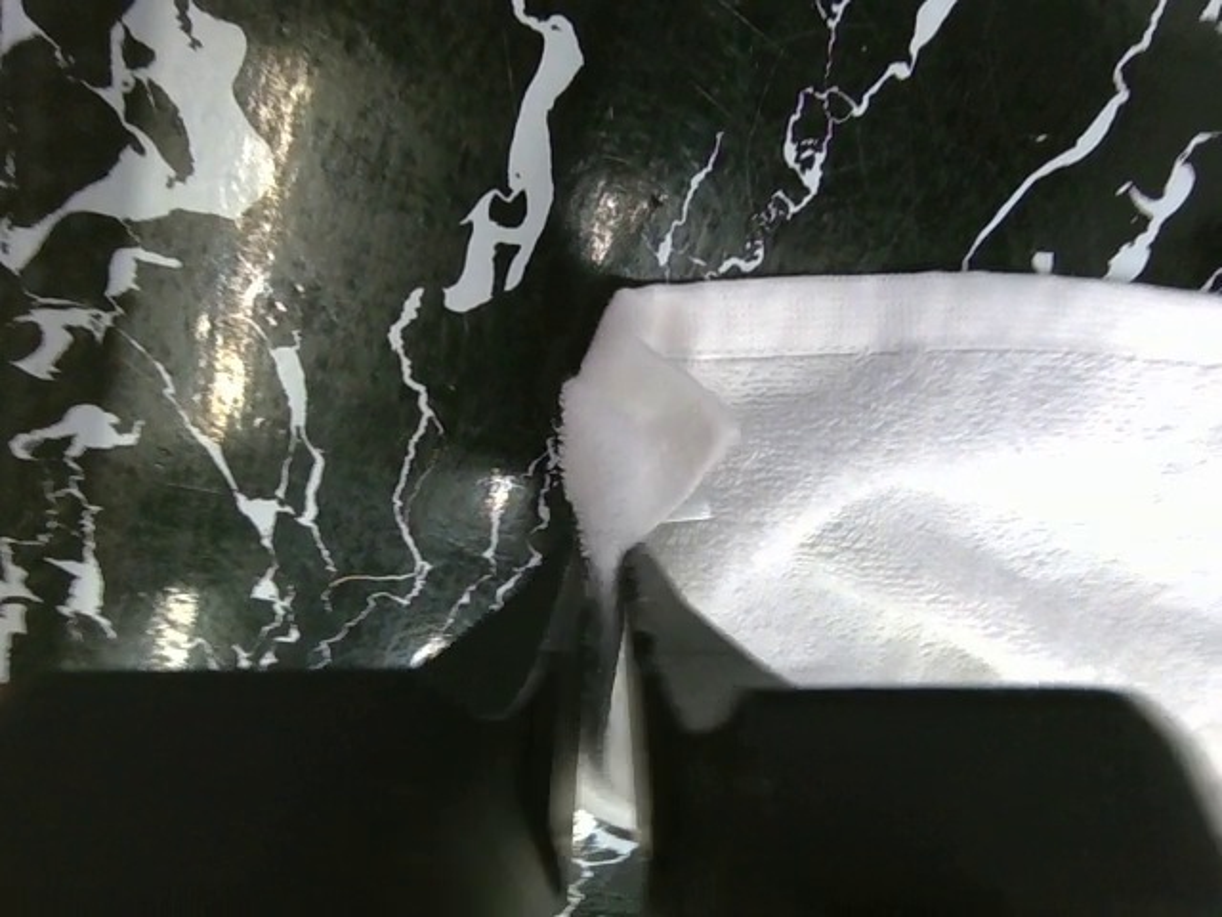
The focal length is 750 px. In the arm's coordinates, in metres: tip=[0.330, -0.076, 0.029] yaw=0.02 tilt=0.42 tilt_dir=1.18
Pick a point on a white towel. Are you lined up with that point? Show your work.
White towel: at (955, 476)
Spot straight below the gripper: (604, 562)
Offset right in the image ≈ 0.082 m
Offset up in the image ≈ 0.007 m
Image right, in the arm's axes = (cos(yaw), sin(yaw)) = (cos(0.02), sin(0.02)) = (1.000, 0.020)
Image up, in the arm's axes = (-sin(yaw), cos(yaw)) = (-0.020, 1.000)
Move = offset right · image right + offset up · image up = 0.082 · (1.000, 0.020) + 0.007 · (-0.020, 1.000) = (0.082, 0.009) m
Goal = tip + move = (0.330, -0.076) + (0.082, 0.009) = (0.412, -0.067) m
Distance to move = √(0.082² + 0.009²) = 0.082 m
Lined up (within 0.02 m)? 0.082 ≥ 0.02, so no
